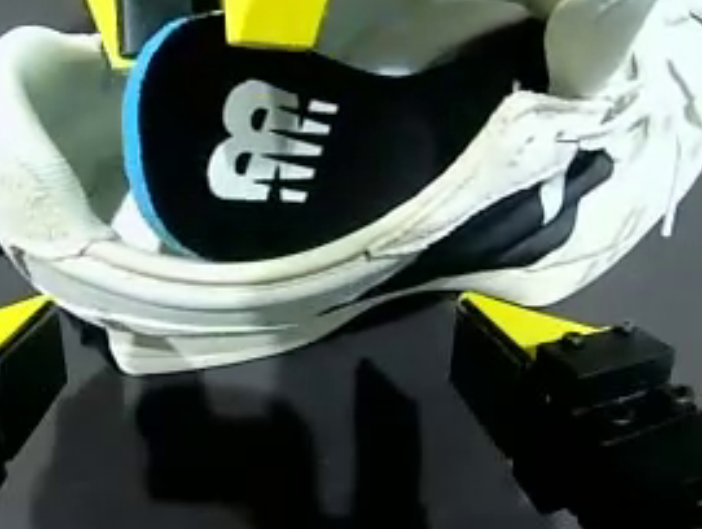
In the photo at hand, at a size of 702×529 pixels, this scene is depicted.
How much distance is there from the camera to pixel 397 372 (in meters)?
0.202

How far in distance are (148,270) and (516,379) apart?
2.95 inches

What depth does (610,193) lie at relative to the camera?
0.172m

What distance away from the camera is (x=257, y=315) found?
12.9cm

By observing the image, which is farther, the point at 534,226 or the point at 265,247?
the point at 534,226

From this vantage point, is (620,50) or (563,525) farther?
(563,525)

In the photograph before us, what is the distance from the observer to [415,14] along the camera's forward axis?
15.5cm

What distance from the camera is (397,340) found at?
0.205 metres

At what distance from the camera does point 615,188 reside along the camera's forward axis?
0.563 ft

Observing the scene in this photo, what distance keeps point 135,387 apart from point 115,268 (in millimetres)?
97

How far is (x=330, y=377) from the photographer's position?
199 mm

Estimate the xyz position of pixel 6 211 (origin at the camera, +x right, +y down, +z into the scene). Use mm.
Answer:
(-70, -8, 97)

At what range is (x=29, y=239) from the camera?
3.96 inches

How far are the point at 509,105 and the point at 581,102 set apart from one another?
2.8 centimetres

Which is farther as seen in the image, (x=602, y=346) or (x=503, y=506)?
(x=503, y=506)

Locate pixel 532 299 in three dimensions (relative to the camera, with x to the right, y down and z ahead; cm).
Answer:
(6.8, 1.6, 20.1)

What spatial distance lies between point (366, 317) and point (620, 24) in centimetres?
14.2

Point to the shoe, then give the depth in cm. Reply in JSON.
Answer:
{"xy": [192, 289], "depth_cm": 11.4}
